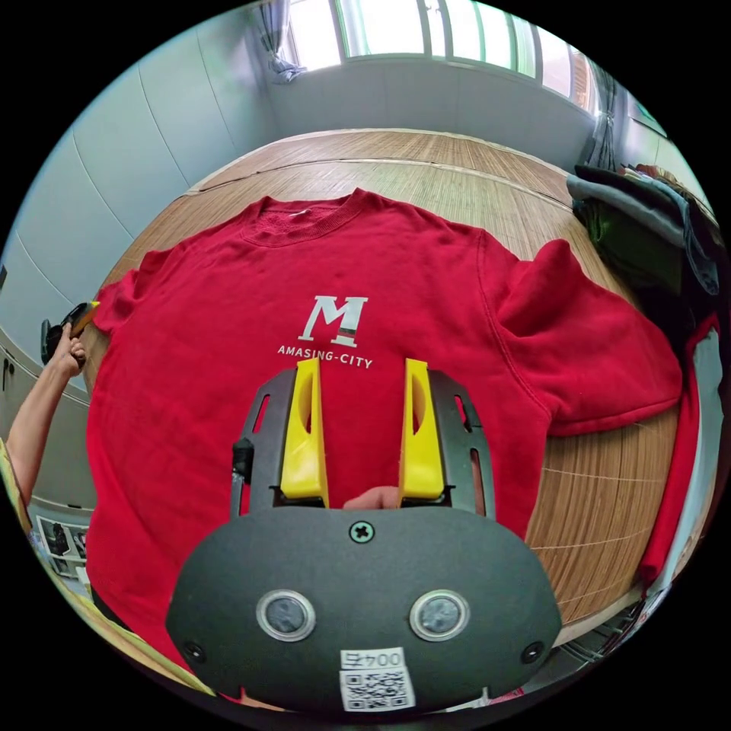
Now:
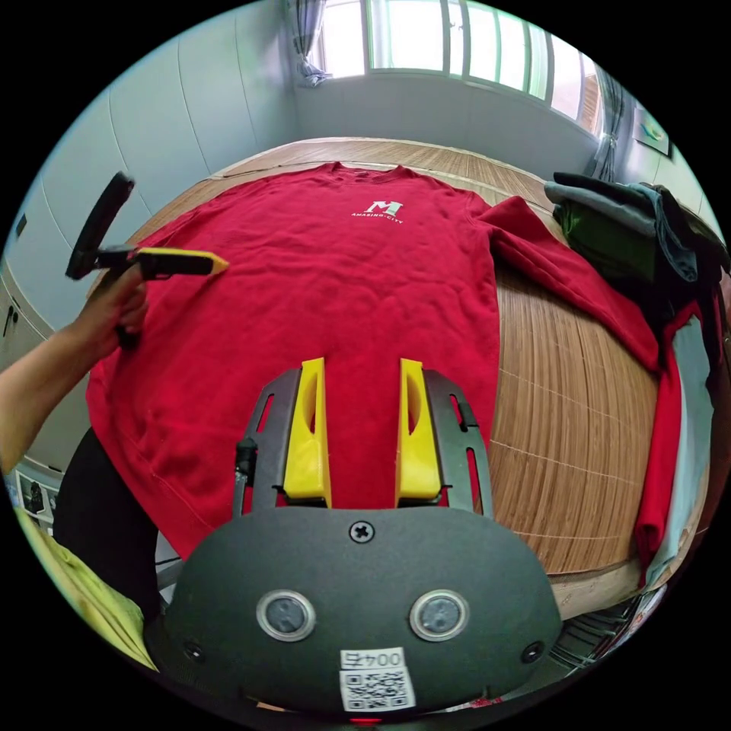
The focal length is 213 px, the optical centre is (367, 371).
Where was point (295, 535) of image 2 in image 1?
on the gripper
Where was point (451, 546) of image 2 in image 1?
on the gripper
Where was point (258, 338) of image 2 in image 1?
hidden
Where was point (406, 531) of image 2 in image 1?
on the gripper
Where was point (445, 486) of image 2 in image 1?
on the gripper
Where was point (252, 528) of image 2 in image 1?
on the gripper
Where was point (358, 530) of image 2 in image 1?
on the gripper
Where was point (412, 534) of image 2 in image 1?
on the gripper
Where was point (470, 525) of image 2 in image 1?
on the gripper
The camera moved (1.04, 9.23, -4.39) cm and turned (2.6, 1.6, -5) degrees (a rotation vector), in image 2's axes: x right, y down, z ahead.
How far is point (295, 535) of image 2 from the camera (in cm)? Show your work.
Match in image 1: it moves with the camera, so can't triangulate
Depth ≈ 4.2 cm
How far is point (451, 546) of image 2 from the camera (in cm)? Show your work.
Match in image 1: it moves with the camera, so can't triangulate
Depth ≈ 4.0 cm
